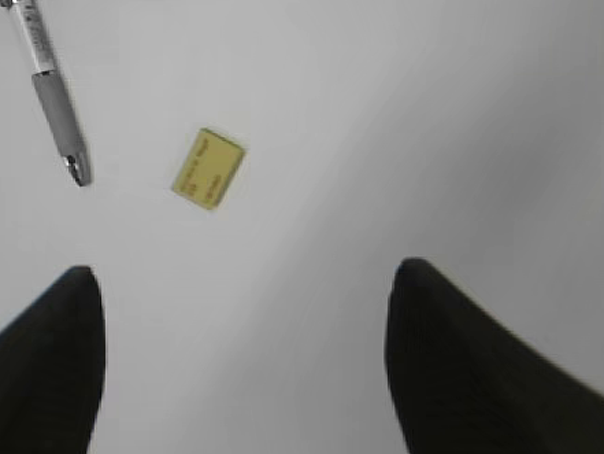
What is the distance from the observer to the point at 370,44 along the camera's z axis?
29.8 cm

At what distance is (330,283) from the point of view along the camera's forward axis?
322 mm

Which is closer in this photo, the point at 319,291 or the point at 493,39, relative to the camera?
the point at 493,39

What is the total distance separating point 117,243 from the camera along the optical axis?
0.318 metres

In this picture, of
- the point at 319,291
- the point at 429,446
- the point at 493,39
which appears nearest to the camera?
the point at 429,446

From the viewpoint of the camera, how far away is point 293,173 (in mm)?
310

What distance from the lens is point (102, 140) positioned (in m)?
0.307

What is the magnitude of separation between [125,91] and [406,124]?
130mm

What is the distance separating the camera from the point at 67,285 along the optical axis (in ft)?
0.345

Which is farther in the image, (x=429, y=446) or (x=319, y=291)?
(x=319, y=291)

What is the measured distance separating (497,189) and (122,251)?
0.580 feet

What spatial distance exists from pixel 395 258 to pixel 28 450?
0.248 metres

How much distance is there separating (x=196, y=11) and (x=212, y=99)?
0.131ft

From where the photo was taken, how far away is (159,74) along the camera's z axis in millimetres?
301

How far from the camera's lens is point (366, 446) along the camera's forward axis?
1.115 ft

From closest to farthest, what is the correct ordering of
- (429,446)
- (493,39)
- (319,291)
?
(429,446) < (493,39) < (319,291)

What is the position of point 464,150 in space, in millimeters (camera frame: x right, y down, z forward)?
(73, -35, 308)

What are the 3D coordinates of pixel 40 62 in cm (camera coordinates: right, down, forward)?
(-11.8, -7.4, 29.2)

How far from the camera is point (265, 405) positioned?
336 millimetres

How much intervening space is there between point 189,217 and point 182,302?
42 millimetres

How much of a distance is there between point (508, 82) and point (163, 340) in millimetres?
200

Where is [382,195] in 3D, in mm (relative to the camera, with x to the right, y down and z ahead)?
(37, -15, 313)
